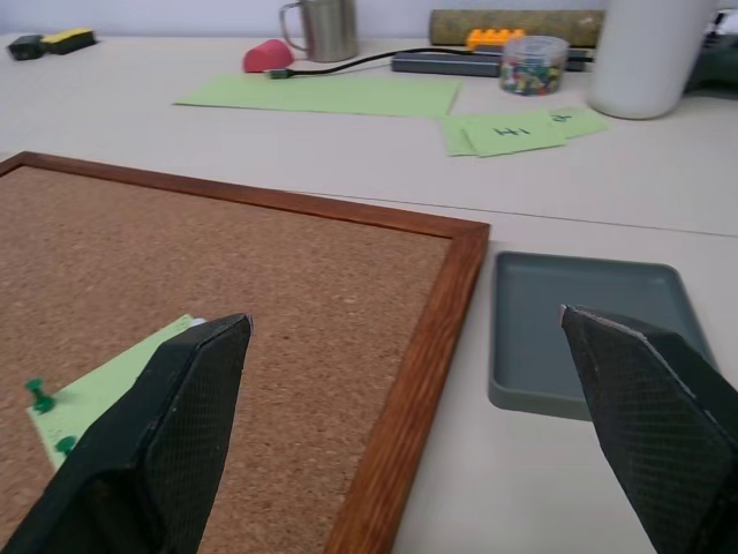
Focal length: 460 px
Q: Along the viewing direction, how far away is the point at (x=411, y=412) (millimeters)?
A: 175 mm
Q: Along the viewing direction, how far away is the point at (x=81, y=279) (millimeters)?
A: 254 mm
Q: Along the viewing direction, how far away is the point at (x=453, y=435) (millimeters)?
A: 176 mm
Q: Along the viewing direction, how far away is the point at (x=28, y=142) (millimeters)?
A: 431 mm
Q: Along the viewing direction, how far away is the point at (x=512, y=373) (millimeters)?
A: 191 mm
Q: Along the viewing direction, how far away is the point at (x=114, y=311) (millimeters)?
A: 233 mm
